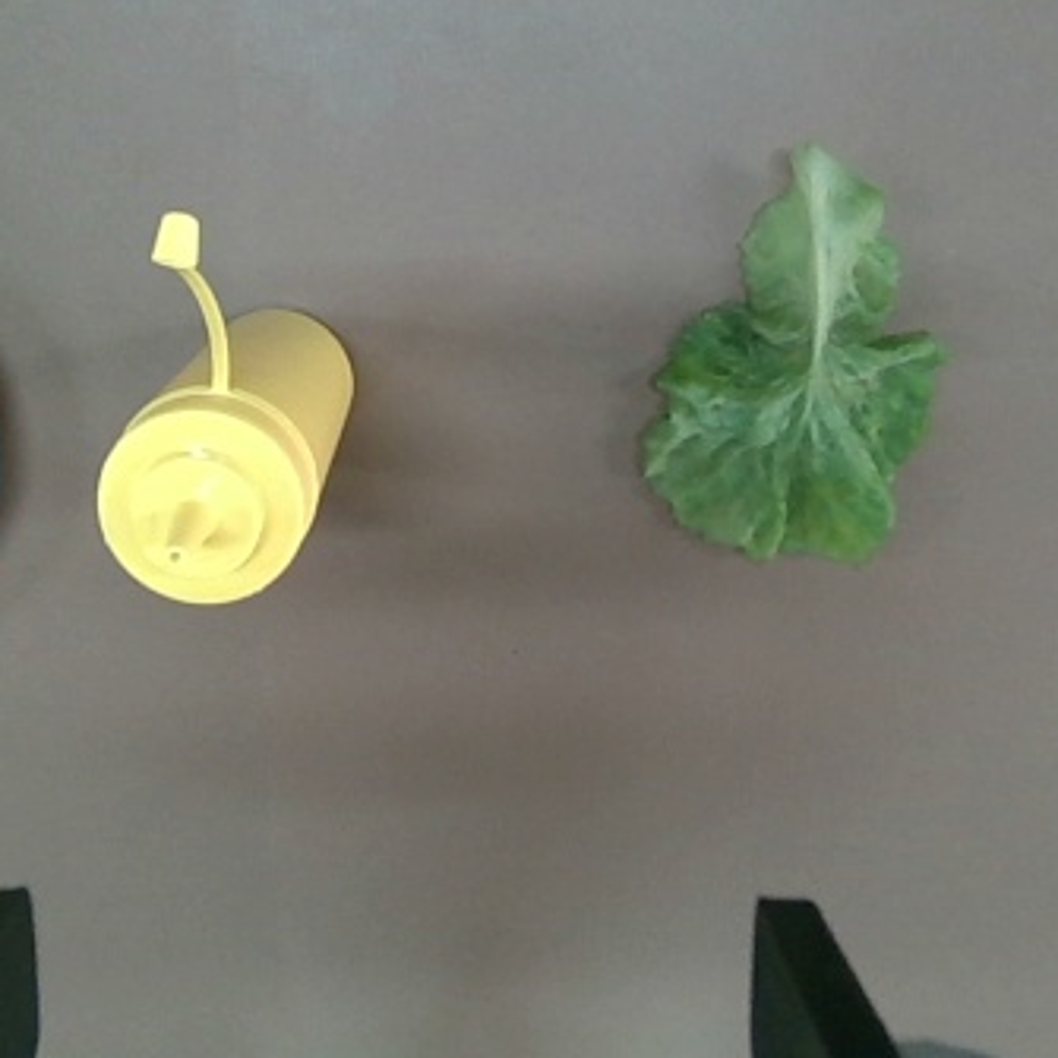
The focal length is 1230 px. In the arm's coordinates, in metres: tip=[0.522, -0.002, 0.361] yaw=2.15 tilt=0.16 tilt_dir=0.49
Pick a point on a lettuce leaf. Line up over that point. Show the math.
Lettuce leaf: pixel (797, 380)
Where the gripper would land: (465, 386)
Offset right in the image ≈ 0.135 m
Offset up in the image ≈ 0.005 m
Image right, in the arm's axes = (cos(yaw), sin(yaw)) = (cos(2.15), sin(2.15)) = (-0.547, 0.837)
Image up, in the arm's axes = (-sin(yaw), cos(yaw)) = (-0.837, -0.547)
Move = offset right × image right + offset up × image up = 0.135 × (-0.547, 0.837) + 0.005 × (-0.837, -0.547) = (-0.078, 0.110) m
Target = tip + move = (0.522, -0.002) + (-0.078, 0.110) = (0.444, 0.108) m
Length of the move = √((-0.078)² + 0.110²) = 0.135 m
Lined up already (within 0.02 m)? 0.135 ≥ 0.02, so no
